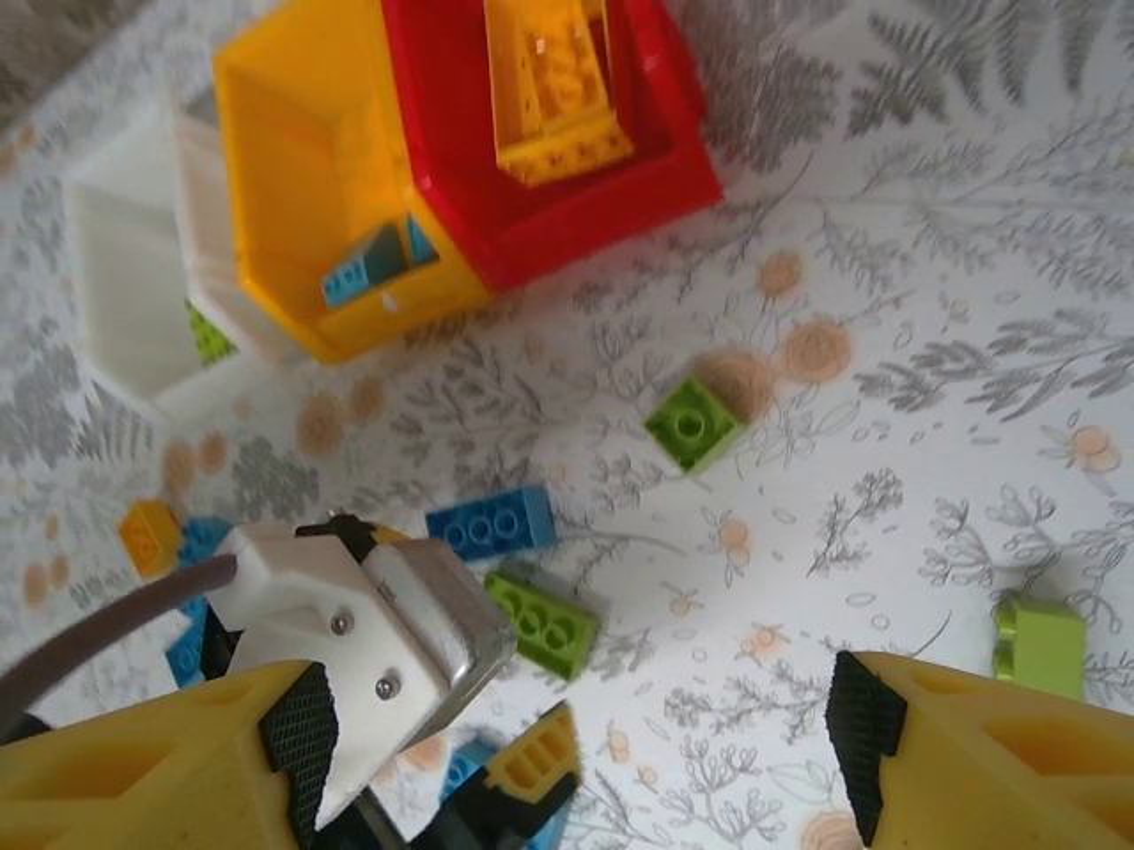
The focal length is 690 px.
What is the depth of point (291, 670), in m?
0.085
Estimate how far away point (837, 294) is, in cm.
29.6
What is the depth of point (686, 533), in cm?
32.1
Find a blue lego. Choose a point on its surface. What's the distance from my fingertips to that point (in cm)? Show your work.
Where the fingertips would meet: at (580, 687), depth ≈ 9.3 cm
Blue lego: at (505, 523), depth ≈ 34.6 cm
Forward = object depth - fingertip depth = 34.6 - 9.3 = 25.3 cm
Right of the fingertips ≈ -3.4 cm
Down from the fingertips ≈ 1.4 cm
Straight-line distance = √(forward² + right² + down²) = √(25.3² + (-3.4)² + 1.4²) = 25.6 cm
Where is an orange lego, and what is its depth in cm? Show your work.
Position in the image: (147, 530)
Opposite edges: (126, 549), (177, 525)
Span in pixels = √((177 - 126)² + (549 - 525)²) = 56 px
Actual span ≈ 3.9 cm
Distance = focal length × actual span / span in pixels = 690 × 3.9 / 56 = 48.1 cm
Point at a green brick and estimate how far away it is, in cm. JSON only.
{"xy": [557, 633], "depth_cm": 34.0}
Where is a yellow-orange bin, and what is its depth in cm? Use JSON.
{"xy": [316, 154], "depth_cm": 42.2}
